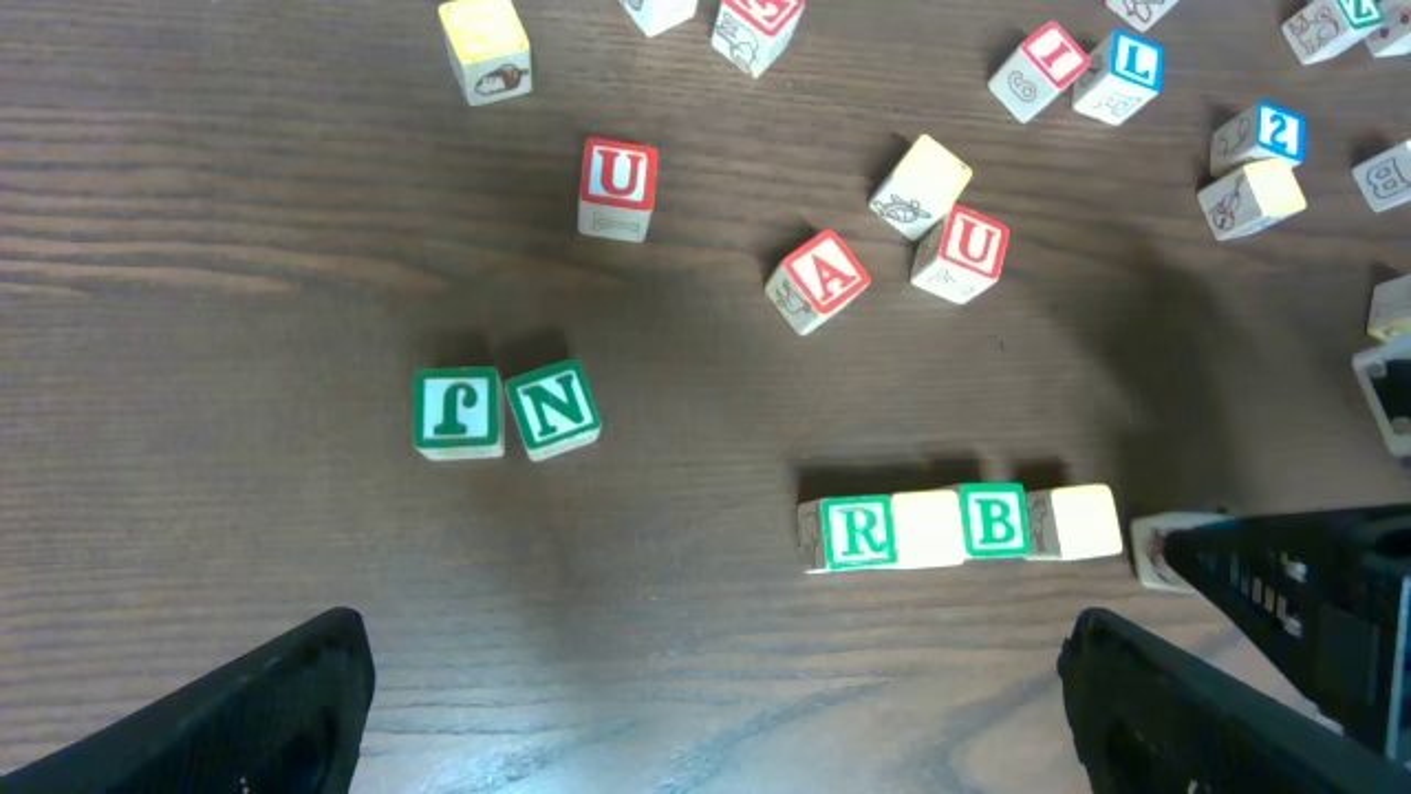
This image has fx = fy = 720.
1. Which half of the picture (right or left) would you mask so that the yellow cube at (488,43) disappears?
Left
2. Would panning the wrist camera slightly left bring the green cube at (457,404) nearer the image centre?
Yes
